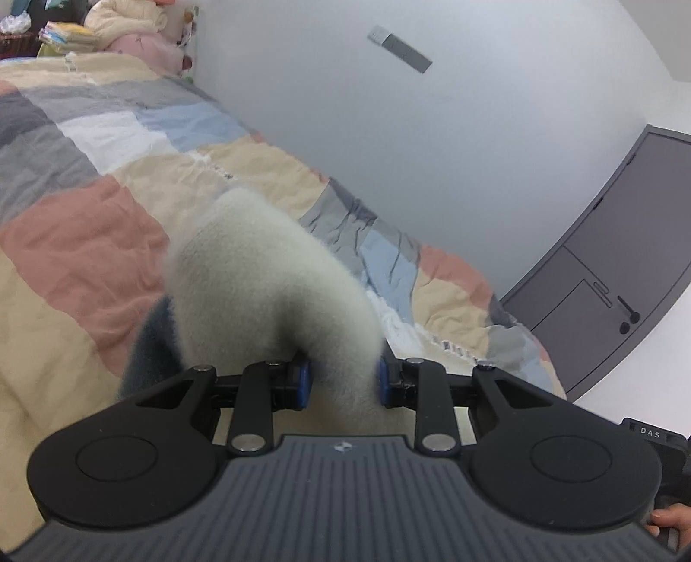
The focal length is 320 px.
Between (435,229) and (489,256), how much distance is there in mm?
386

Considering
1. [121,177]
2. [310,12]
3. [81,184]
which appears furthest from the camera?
[310,12]

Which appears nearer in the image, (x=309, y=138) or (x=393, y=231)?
(x=393, y=231)

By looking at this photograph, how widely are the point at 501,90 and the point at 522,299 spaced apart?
1.222m

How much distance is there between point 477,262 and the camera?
73.24 inches

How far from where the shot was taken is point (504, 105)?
140.8cm

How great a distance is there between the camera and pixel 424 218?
1780mm

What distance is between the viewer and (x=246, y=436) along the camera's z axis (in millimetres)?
63

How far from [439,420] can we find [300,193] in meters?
0.648

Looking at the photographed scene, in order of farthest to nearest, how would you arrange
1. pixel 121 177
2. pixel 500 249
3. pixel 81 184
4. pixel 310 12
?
pixel 500 249 > pixel 310 12 > pixel 121 177 > pixel 81 184

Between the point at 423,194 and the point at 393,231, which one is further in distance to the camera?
the point at 423,194

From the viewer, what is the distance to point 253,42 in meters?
1.408

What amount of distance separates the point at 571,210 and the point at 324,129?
1.546 meters

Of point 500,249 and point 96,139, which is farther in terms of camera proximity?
point 500,249

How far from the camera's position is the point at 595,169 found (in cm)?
144.7

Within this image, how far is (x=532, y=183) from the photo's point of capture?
1581mm

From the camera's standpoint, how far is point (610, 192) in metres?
1.420

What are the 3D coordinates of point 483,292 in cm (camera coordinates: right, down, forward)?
(37.1, 5.2, 81.2)

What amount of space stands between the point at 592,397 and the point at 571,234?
1.054m

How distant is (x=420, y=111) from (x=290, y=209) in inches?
49.31

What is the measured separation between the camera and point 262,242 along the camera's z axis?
12.4 centimetres

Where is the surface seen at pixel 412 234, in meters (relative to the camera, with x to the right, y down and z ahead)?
(0.383, -0.222, 1.828)

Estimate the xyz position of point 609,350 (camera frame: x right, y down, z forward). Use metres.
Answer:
(1.144, 0.333, 1.023)
